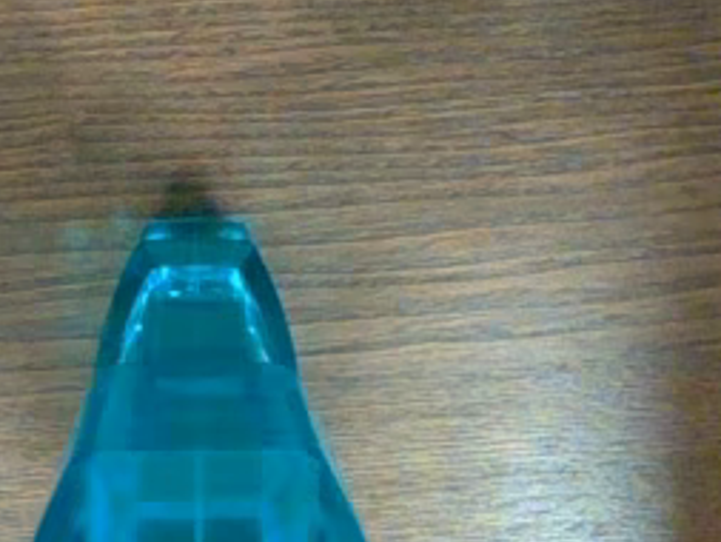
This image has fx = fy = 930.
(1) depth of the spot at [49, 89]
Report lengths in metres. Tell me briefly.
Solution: The spot at [49, 89] is at a depth of 0.185 metres.
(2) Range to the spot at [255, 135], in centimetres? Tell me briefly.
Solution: The spot at [255, 135] appears at a camera distance of 19.3 centimetres.
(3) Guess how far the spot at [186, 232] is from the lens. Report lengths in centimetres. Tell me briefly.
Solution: The spot at [186, 232] appears at a camera distance of 18.8 centimetres.
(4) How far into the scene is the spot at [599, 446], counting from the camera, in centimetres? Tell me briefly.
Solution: Measured from the camera, the spot at [599, 446] is 22.2 centimetres away.
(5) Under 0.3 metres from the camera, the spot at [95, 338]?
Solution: Yes.
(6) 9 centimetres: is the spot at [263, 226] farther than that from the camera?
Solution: Yes.
